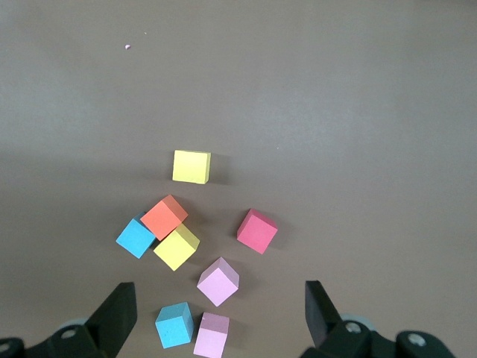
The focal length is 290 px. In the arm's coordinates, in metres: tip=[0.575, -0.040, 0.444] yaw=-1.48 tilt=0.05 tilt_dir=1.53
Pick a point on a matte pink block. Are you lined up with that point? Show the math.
Matte pink block: pixel (257, 230)
Spot straight below the gripper: (244, 185)
Gap right in the picture ≈ 0.026 m
Gap up in the picture ≈ -0.081 m
Picture right, in the arm's axes = (cos(yaw), sin(yaw)) = (cos(-1.48), sin(-1.48)) = (0.091, -0.996)
Picture up, in the arm's axes = (-sin(yaw), cos(yaw)) = (0.996, 0.091)
Move = gap right * picture right + gap up * picture up = 0.026 * (0.091, -0.996) + (-0.081) * (0.996, 0.091) = (-0.078, -0.033) m
Target = tip + move = (0.575, -0.040) + (-0.078, -0.033) = (0.497, -0.073) m
Distance to move = sqrt((-0.078)^2 + (-0.033)^2) = 0.085 m
Lined up (within 0.02 m)? 0.085 >= 0.02, so no
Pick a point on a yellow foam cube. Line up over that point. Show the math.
Yellow foam cube: pixel (191, 164)
Spot straight below the gripper: (244, 185)
Gap right in the picture ≈ -0.099 m
Gap up in the picture ≈ 0.048 m
Picture right, in the arm's axes = (cos(yaw), sin(yaw)) = (cos(-1.48), sin(-1.48)) = (0.091, -0.996)
Picture up, in the arm's axes = (-sin(yaw), cos(yaw)) = (0.996, 0.091)
Move = gap right * picture right + gap up * picture up = -0.099 * (0.091, -0.996) + 0.048 * (0.996, 0.091) = (0.039, 0.103) m
Target = tip + move = (0.575, -0.040) + (0.039, 0.103) = (0.614, 0.063) m
Distance to move = sqrt(0.039^2 + 0.103^2) = 0.110 m
Lined up before the move (within 0.02 m)? 0.110 >= 0.02, so no
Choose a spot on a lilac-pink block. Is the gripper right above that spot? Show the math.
Lilac-pink block: pixel (218, 283)
Spot straight below the gripper: (244, 185)
Gap right in the picture ≈ -0.052 m
Gap up in the picture ≈ -0.188 m
Picture right, in the arm's axes = (cos(yaw), sin(yaw)) = (cos(-1.48), sin(-1.48)) = (0.091, -0.996)
Picture up, in the arm's axes = (-sin(yaw), cos(yaw)) = (0.996, 0.091)
Move = gap right * picture right + gap up * picture up = -0.052 * (0.091, -0.996) + (-0.188) * (0.996, 0.091) = (-0.192, 0.035) m
Target = tip + move = (0.575, -0.040) + (-0.192, 0.035) = (0.383, -0.005) m
Distance to move = sqrt((-0.192)^2 + 0.035^2) = 0.195 m
Lined up (within 0.02 m)? 0.195 >= 0.02, so no
